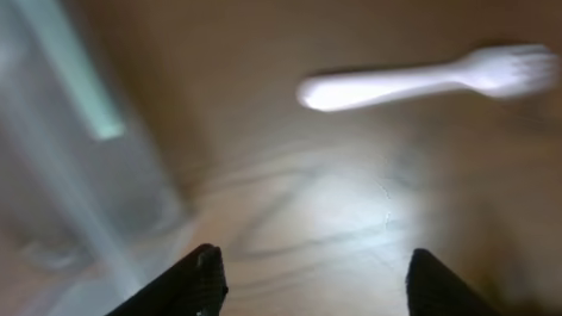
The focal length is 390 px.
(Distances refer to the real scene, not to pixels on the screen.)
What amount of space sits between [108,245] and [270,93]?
19.2 centimetres

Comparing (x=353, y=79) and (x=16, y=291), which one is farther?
(x=16, y=291)

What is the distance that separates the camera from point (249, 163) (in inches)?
11.41

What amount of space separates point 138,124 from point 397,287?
0.237 m

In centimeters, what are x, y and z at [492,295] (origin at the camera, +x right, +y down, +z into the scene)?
(16.8, 10.9, 29.9)

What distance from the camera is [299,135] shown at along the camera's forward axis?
0.276 meters

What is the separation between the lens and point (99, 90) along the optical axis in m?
0.288

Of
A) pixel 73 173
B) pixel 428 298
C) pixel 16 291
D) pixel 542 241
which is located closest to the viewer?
pixel 428 298

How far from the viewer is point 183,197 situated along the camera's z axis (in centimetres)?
30.9

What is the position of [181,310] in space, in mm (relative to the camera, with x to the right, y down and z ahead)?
(-18, 28, 75)

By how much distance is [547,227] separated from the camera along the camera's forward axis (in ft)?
0.889

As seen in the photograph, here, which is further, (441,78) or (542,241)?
(542,241)

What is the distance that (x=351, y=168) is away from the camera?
27.9 centimetres

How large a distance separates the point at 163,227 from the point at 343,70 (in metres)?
0.189

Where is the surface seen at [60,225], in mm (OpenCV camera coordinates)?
(-183, 56, 339)

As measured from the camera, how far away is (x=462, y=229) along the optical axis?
0.283 metres

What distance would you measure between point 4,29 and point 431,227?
340 mm

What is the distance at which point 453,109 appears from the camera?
251mm

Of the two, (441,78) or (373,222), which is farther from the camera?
(373,222)

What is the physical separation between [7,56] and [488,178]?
357 millimetres

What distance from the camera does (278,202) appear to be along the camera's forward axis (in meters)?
0.298

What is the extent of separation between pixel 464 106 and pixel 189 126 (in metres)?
0.194

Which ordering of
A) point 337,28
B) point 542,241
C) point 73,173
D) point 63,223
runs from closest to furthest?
point 337,28 < point 542,241 < point 73,173 < point 63,223
